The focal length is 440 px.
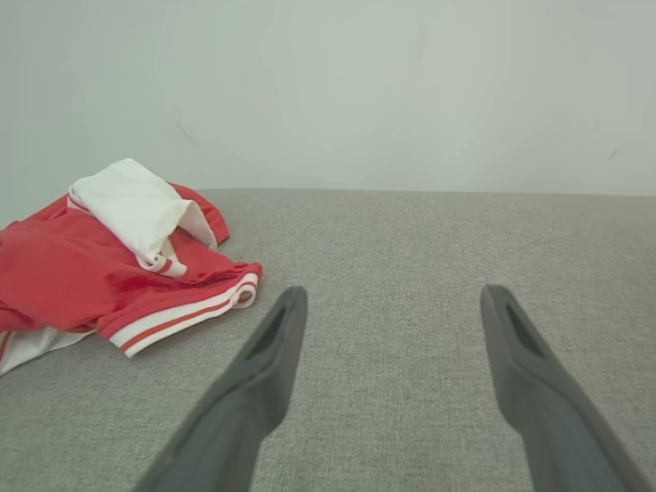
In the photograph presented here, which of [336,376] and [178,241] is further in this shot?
[178,241]

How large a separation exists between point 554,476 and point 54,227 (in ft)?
1.108

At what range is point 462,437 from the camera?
7.42 inches

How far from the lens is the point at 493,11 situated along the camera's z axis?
52.1cm

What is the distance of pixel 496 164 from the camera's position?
23.48 inches

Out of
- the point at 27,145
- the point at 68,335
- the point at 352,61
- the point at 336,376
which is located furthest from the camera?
the point at 27,145

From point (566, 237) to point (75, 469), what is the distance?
35.1cm

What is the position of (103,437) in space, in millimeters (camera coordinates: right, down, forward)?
(-110, 94, 217)

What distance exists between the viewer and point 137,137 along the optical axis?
674mm

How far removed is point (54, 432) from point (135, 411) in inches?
1.53

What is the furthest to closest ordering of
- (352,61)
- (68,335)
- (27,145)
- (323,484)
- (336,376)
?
(27,145) > (352,61) > (68,335) > (336,376) > (323,484)

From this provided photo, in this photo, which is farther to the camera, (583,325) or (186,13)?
(186,13)

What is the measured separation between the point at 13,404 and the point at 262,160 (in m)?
0.466

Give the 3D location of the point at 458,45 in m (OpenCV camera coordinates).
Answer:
(0.162, -0.248, 0.544)

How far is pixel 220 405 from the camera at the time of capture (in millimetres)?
76

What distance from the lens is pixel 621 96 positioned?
529 millimetres

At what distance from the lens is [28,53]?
649mm

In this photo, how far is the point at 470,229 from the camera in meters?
0.355

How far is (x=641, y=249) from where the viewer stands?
0.993 feet

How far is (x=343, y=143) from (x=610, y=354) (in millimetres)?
473

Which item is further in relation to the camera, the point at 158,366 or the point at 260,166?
the point at 260,166

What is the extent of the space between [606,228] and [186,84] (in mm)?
547

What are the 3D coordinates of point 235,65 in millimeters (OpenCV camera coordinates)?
(-118, -233, 607)
